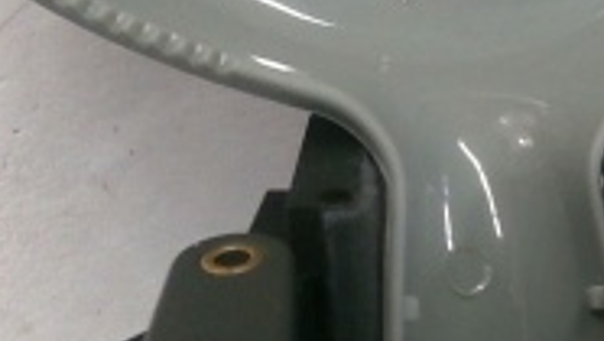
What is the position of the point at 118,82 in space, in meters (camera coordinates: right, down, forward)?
(-0.040, -0.020, 0.173)

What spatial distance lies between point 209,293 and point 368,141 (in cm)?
3.1

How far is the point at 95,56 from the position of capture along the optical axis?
0.175 meters

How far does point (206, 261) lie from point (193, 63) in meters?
0.025

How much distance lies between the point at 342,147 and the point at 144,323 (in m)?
0.076

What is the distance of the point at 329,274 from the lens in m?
0.082

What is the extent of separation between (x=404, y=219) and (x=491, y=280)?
0.046ft

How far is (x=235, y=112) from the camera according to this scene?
171 millimetres

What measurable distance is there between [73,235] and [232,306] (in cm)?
9.6

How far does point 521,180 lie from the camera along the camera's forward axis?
0.311 feet

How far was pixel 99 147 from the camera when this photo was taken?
0.167m

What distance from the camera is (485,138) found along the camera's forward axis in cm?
9.9

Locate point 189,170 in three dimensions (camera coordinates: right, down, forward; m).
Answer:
(-0.024, 0.000, 0.165)

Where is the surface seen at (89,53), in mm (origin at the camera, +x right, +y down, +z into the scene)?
(-47, -26, 176)

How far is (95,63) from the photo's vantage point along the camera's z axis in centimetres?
17.5

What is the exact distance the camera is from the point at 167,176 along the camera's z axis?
16.5cm

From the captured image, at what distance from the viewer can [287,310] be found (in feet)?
0.234
